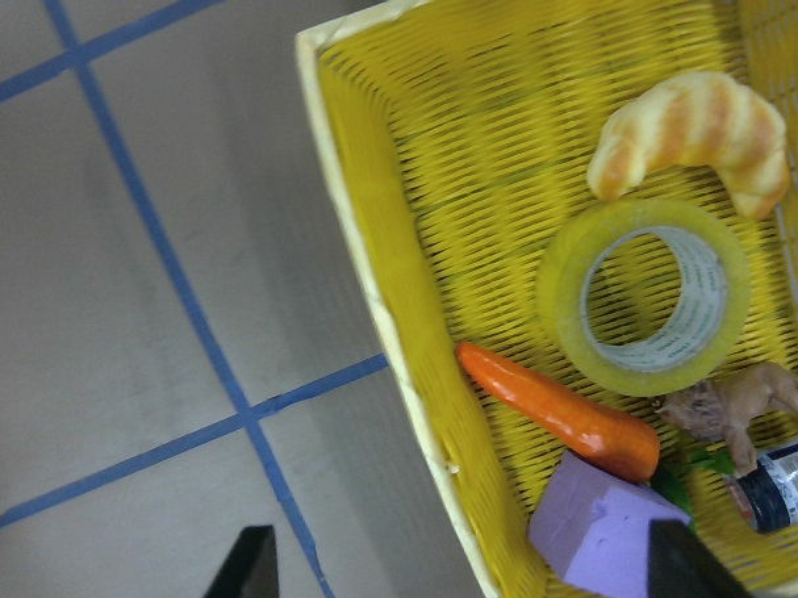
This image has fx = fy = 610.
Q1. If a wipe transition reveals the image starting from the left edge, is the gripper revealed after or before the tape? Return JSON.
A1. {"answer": "before"}

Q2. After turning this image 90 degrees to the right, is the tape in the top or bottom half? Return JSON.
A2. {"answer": "bottom"}

